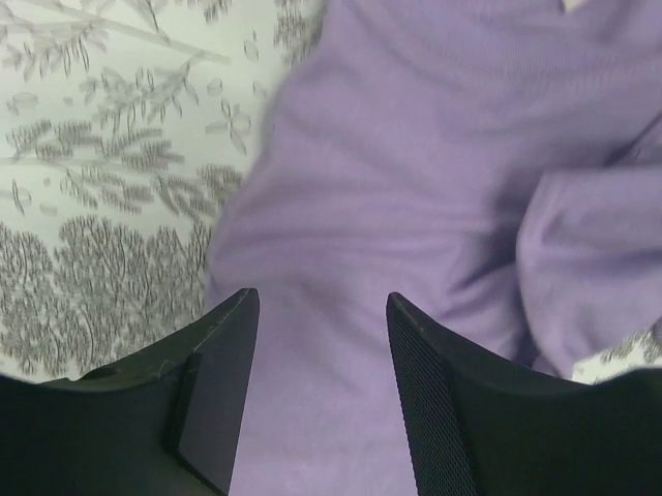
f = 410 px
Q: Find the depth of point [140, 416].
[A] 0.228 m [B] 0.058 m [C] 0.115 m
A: [B]
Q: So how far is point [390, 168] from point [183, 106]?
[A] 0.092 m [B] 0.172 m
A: [A]
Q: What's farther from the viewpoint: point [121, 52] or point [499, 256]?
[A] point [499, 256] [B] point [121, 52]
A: [A]
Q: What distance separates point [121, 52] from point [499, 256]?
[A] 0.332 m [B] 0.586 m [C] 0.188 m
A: [C]
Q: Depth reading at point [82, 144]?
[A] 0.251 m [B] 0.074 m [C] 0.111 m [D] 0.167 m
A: [D]
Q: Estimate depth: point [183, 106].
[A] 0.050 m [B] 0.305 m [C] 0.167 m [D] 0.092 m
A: [C]
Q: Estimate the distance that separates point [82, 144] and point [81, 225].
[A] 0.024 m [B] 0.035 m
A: [B]
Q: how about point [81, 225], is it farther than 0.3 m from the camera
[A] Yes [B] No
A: [B]
